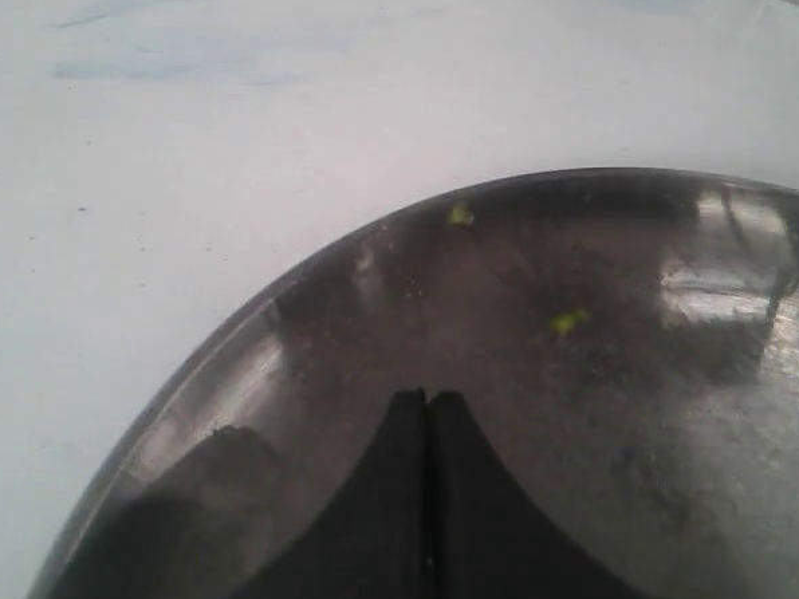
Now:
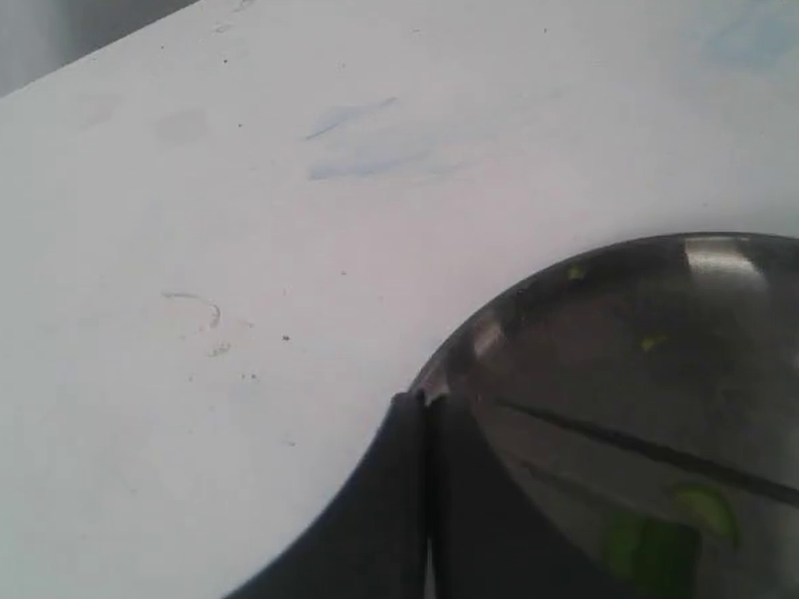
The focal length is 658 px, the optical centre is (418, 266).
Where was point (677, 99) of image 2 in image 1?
[569, 30]
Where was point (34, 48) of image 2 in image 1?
out of view
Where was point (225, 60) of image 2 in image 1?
out of view
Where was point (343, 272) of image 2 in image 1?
[85, 203]
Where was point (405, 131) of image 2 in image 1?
[211, 31]
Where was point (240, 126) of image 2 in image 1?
out of view
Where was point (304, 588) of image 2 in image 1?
on the gripper
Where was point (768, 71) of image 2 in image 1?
[669, 13]
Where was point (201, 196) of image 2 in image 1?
out of view
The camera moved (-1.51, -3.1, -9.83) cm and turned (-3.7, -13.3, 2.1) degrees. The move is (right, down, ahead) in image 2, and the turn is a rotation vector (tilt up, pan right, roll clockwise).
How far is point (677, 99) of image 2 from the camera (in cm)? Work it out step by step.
In image 1: (569, 30)
Lens distortion: small
Without the rotation = (569, 30) rotated by (3.7, 13.3, -2.1) degrees = (738, -51)
Disparity in y = -51 − 99 = -150 px
Pixels from centre = -51 − 266 = -317 px
Depth = (focal length × move down − pixels from centre × move ahead) / disparity = (658 × (-3.1) − (-317) × (-9.83)) / (-150) = (-2039.8 − 3116.11) / (-150) = -5155.91 / (-150) = 34.4 cm
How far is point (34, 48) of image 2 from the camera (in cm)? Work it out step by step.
In image 1: out of view, so can't triangulate
Depth ≈ 44.2 cm
